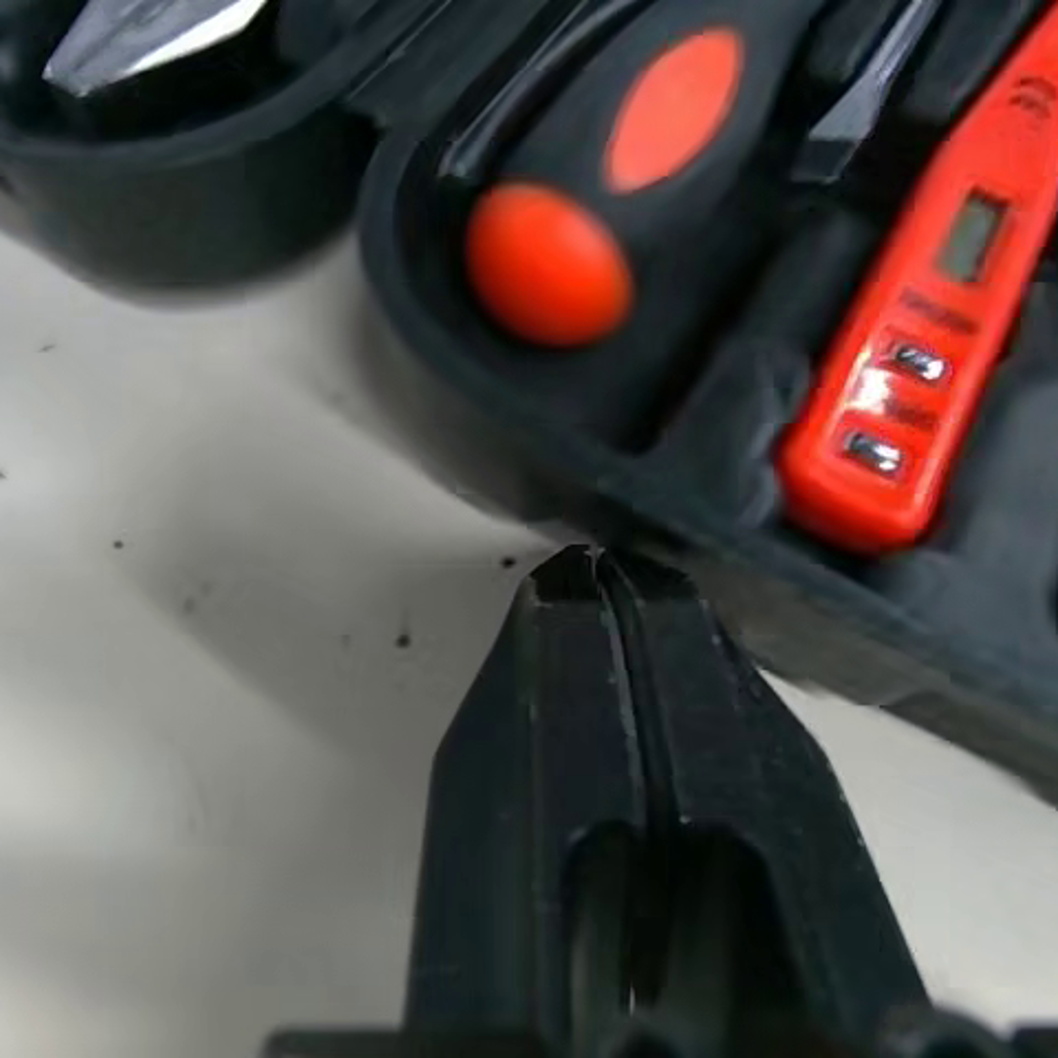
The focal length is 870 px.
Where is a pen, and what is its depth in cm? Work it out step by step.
Pixel: (924, 311)
Edges: (886, 241), (1022, 297)
Size in the image = √((1022 - 886)² + (297 - 241)²) = 147 px
Physical size ≈ 1.7 cm
Depth = focal length × physical size / size in the image = 870 × 1.7 / 147 = 10.1 cm
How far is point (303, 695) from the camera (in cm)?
9.8
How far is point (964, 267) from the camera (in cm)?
10.2
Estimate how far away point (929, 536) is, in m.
0.09
